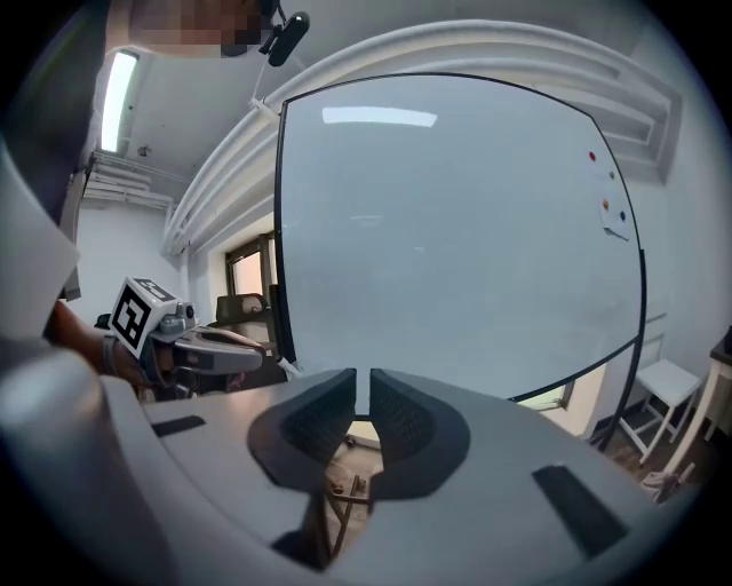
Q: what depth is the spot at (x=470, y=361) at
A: 30.5 centimetres
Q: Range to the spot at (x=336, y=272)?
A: 33.9 centimetres
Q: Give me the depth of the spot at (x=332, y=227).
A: 33.7 centimetres
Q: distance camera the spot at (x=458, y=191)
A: 29.8 centimetres
